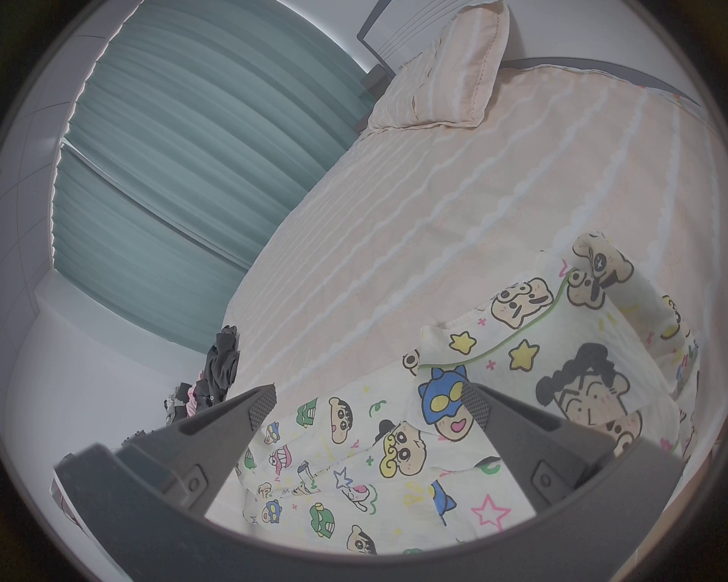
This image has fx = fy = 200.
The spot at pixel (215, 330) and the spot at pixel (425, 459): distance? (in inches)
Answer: I'd say 97.7 inches.
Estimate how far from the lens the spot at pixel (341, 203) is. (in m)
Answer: Approximately 0.533 meters.
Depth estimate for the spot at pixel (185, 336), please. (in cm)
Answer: About 179.8 centimeters.
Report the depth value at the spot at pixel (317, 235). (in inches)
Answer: That's 21.5 inches.
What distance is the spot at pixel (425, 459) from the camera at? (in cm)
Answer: Roughly 10.1 centimeters from the viewpoint.
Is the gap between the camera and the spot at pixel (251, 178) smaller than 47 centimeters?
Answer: no
